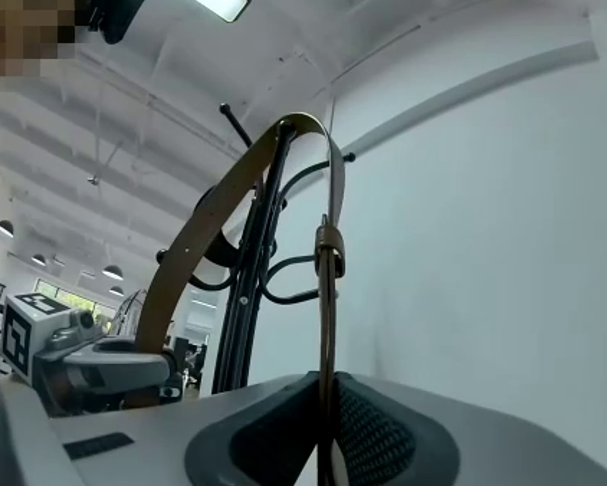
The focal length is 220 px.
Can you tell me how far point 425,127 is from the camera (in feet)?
2.340

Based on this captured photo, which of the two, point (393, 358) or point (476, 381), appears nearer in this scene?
point (476, 381)

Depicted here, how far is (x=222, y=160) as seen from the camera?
2798 millimetres

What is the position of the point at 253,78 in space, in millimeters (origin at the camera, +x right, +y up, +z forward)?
(-487, 1543, 1794)

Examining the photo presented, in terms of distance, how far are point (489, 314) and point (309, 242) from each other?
2.277 feet

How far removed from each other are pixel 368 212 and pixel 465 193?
0.320 metres

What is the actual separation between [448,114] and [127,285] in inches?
312.41

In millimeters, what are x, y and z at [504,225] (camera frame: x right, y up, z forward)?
(460, 52, 384)

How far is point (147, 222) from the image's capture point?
13.699ft

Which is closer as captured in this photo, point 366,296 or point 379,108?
point 366,296

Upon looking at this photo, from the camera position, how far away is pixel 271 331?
0.850m

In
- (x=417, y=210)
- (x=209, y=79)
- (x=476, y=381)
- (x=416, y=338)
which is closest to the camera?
(x=476, y=381)

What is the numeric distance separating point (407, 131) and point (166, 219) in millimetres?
4553

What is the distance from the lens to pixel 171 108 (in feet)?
6.618

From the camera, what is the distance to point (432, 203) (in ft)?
1.839

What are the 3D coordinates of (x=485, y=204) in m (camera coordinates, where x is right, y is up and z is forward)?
(0.452, 0.106, 0.438)

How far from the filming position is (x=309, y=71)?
1580 mm

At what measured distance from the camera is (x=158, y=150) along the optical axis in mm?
2743

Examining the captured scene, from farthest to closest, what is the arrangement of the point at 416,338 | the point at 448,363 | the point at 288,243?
the point at 288,243
the point at 416,338
the point at 448,363

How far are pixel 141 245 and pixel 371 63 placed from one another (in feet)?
19.006

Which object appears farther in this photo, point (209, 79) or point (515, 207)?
point (209, 79)

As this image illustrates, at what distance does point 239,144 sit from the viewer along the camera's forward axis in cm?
235.2

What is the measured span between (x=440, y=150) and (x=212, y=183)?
329.7 centimetres
